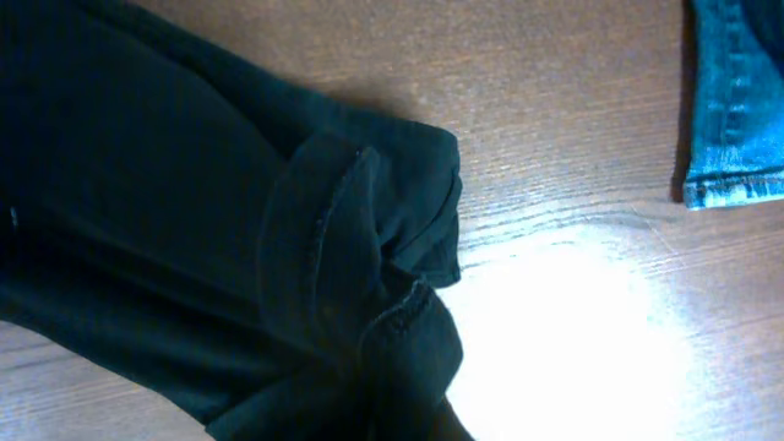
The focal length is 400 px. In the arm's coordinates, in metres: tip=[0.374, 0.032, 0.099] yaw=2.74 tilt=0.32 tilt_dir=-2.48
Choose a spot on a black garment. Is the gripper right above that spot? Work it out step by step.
Black garment: pixel (229, 216)
Going straight down, the gripper lands at: (355, 257)
Offset right in the image ≈ -0.053 m
Offset up in the image ≈ 0.025 m
Image right, in the arm's axes = (cos(yaw), sin(yaw)) = (cos(2.74), sin(2.74)) = (-0.920, 0.391)
Image up, in the arm's axes = (-sin(yaw), cos(yaw)) = (-0.391, -0.920)
Move = offset right × image right + offset up × image up = -0.053 × (-0.920, 0.391) + 0.025 × (-0.391, -0.920) = (0.039, -0.044) m
New position = tip + move = (0.374, 0.032) + (0.039, -0.044) = (0.413, -0.012) m
Length of the move = √(0.039² + (-0.044)²) = 0.059 m
Lined up (within 0.02 m)? 0.059 ≥ 0.02, so no
